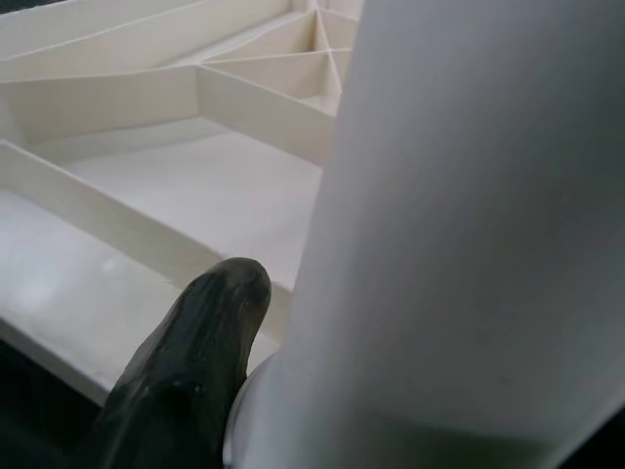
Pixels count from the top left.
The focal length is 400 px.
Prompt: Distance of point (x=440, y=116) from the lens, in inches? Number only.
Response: 3.0

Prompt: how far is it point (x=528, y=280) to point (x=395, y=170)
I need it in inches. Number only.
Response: 1.5

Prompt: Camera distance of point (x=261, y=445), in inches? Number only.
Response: 2.6

